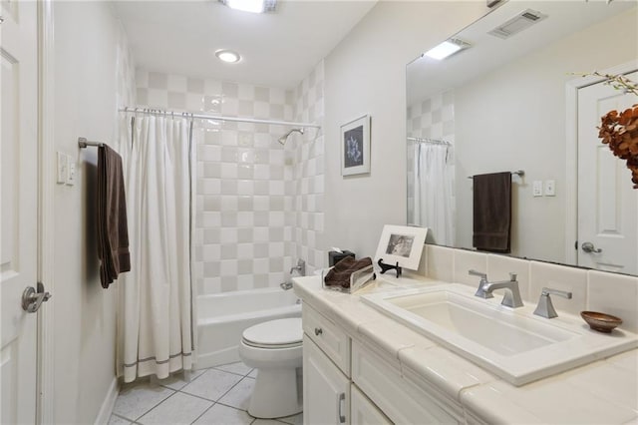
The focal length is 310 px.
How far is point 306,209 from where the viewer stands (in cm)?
282

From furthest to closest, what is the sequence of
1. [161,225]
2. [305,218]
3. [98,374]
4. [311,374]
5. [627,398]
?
[305,218], [161,225], [98,374], [311,374], [627,398]

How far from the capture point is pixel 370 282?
134 cm

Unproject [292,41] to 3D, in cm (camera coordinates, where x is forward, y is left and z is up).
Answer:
(220, 19, 122)

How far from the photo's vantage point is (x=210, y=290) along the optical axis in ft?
9.39

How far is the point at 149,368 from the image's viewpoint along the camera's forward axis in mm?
2064

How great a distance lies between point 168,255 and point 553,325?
2.11 meters

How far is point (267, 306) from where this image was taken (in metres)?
2.94

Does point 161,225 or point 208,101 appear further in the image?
point 208,101

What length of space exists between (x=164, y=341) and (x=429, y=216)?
6.14 ft

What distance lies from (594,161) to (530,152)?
18 cm

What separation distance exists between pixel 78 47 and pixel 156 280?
1386mm

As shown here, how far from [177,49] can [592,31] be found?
7.99ft

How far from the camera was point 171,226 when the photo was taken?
2141mm

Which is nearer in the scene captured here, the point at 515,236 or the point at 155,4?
the point at 515,236

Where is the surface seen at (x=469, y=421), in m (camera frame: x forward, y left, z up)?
(0.56, -0.27, -0.38)

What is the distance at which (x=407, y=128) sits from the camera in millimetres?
1560

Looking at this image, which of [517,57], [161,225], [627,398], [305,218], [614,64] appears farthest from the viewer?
[305,218]

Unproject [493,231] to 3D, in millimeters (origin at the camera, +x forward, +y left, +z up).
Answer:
(1168, -663, -74)

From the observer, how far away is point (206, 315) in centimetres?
276

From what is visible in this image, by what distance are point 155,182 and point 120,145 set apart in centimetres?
33

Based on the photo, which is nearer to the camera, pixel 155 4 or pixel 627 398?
pixel 627 398

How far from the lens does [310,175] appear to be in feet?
8.95
